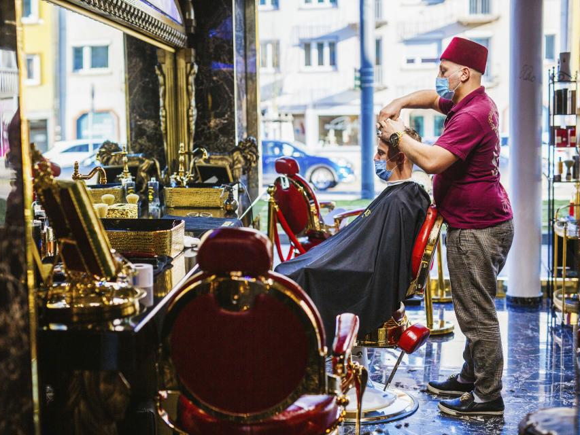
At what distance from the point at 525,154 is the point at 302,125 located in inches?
82.0

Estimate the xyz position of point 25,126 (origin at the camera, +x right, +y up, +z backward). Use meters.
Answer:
(-0.63, 0.22, -1.86)

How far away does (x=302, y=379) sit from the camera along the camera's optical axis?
1.96m

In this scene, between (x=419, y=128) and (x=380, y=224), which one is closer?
(x=380, y=224)

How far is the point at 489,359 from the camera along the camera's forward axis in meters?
3.33

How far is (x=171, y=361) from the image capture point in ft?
6.60

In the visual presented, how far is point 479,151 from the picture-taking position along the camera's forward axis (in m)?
3.24

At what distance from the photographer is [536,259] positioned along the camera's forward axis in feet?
17.4

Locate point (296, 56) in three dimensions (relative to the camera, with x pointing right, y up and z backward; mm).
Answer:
(57, 1357, -6607)

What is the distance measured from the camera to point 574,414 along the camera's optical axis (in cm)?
179

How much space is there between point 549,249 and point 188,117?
2.63m

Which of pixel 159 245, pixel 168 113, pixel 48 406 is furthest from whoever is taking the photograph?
pixel 168 113

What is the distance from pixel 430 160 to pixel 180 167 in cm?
200

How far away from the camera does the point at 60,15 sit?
136 inches

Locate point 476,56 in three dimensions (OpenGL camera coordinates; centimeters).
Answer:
(78, 67, -329)

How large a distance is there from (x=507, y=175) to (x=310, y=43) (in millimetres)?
1962

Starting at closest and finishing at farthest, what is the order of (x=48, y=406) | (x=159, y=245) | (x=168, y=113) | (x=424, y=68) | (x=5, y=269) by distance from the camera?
(x=5, y=269), (x=48, y=406), (x=159, y=245), (x=168, y=113), (x=424, y=68)

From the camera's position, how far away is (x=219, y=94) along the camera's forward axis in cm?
538

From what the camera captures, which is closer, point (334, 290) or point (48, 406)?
point (48, 406)

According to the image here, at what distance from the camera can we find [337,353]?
207cm

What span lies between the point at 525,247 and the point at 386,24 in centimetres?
231

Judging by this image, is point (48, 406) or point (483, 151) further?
point (483, 151)

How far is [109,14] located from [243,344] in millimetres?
2232
